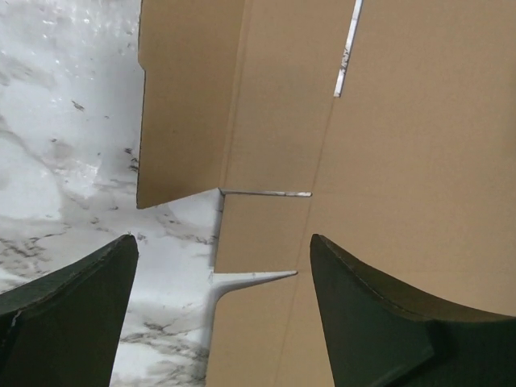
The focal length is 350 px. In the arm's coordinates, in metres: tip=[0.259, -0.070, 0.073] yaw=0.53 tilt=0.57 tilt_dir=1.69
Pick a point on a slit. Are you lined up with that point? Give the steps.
Slit: at (256, 278)
Where the gripper would land: (200, 195)
Offset right in the image ≈ 0.037 m
Offset up in the image ≈ -0.065 m
Image right, in the arm's axes = (cos(yaw), sin(yaw)) = (cos(0.53), sin(0.53)) = (0.863, 0.506)
Image up, in the arm's axes = (-sin(yaw), cos(yaw)) = (-0.506, 0.863)
Move = offset right × image right + offset up × image up = 0.037 × (0.863, 0.506) + (-0.065) × (-0.506, 0.863) = (0.065, -0.037) m
Goal = tip + move = (0.259, -0.070) + (0.065, -0.037) = (0.324, -0.107) m
Length of the move = √(0.065² + (-0.037)²) = 0.075 m
Lined up (within 0.02 m)? 0.075 ≥ 0.02, so no
